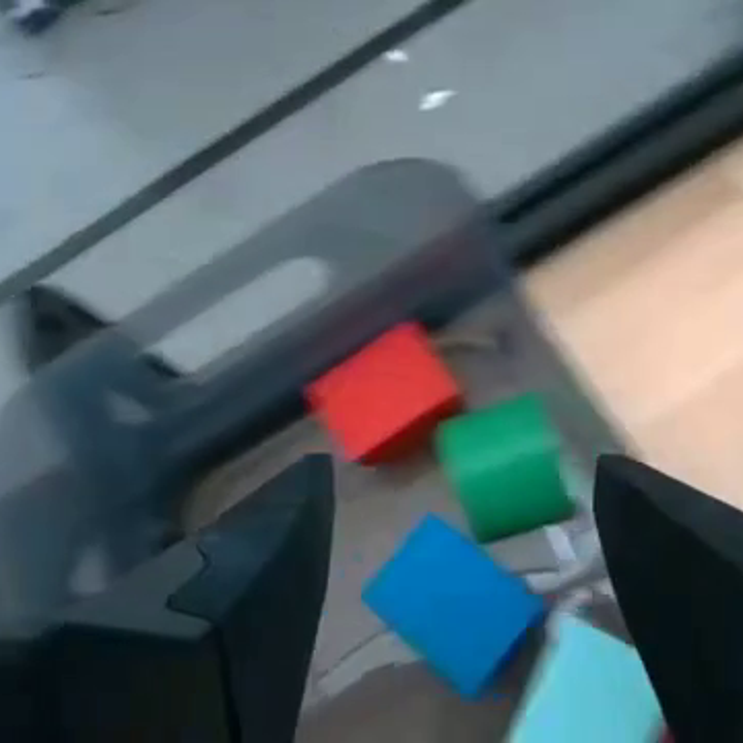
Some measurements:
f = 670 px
Q: What is the forward (approach-axis) distance from the jaw tips to the light teal block at (589, 704)? (in centimetres) Tell me briefly.
A: 1.8 centimeters along the approach axis.
Q: In the wrist camera image, what side-to-side and up-down translation aligns the tool tip with the light teal block at (589, 704)? (in centimetres) Answer in a sentence.
A: Go 3.2 centimeters to the right and 6.3 centimeters down.
Q: I need to know whether the light blue block at (457, 605) is less than 4 centimeters from the hand's fingertips. Answer yes or no.
A: No.
Q: Along the tool's pointing axis, how far past the tip is the red block at (382, 399)? (in centimetres) Tell me briefly.
A: Roughly 9.1 centimeters.
Q: For alignment with the red block at (382, 399), what lateral step should the arm take? (in centimetres) Tell me briefly.
A: Around 1.5 centimeters to the left.
